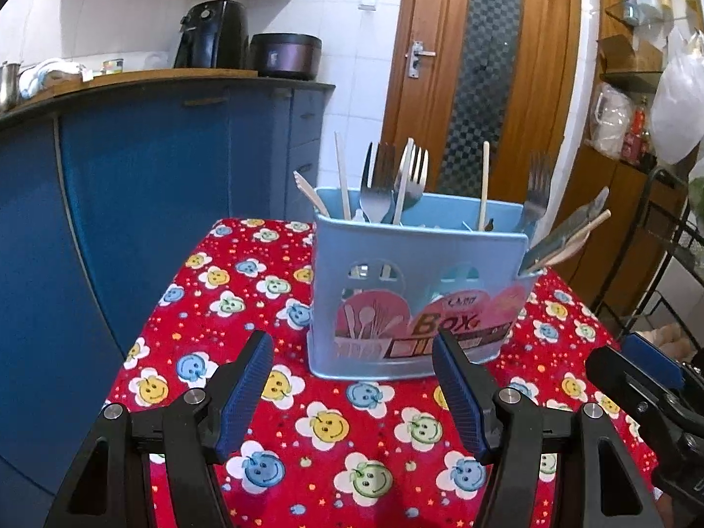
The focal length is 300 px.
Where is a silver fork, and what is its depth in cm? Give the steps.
Pixel: (374, 196)
Endpoints: (361, 180), (393, 184)
Size in pixels = sqrt((393 - 361)**2 + (184 - 180)**2) = 32 px
Real size ~ 2.4 cm
Distance = focal length * real size / size in pixels = 300 * 2.4 / 32 = 22.5 cm
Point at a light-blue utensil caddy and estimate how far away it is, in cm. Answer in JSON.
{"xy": [414, 267], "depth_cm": 18.5}
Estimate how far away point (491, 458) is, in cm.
6.1
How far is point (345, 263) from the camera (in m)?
0.18
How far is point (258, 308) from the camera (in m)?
0.30
